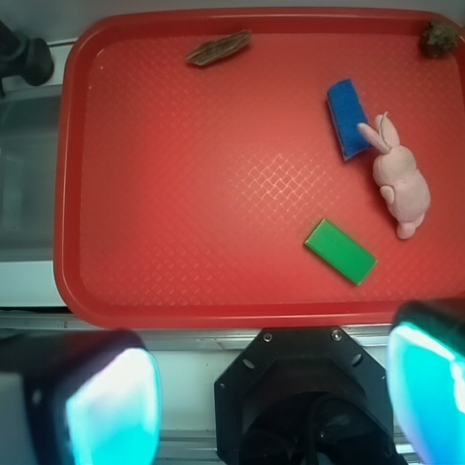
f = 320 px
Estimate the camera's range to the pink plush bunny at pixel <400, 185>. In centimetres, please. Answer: Somewhere near 27.2 cm.
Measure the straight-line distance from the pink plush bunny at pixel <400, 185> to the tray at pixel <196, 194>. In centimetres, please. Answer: They're about 18.2 cm apart.
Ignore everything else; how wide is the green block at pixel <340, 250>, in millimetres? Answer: About 31 mm.
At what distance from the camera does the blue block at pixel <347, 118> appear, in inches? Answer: That's 11.6 in.
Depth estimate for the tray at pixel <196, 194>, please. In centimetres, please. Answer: The tray at pixel <196, 194> sits about 29.5 cm away.
